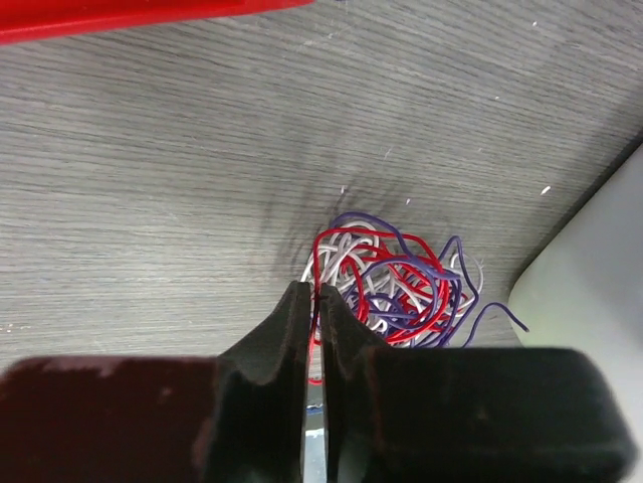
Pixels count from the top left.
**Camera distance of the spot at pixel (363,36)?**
about 115 mm

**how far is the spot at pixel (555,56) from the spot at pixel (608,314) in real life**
about 125 mm

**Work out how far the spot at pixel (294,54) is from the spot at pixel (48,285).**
about 127 mm

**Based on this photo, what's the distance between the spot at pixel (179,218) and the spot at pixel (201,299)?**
about 53 mm

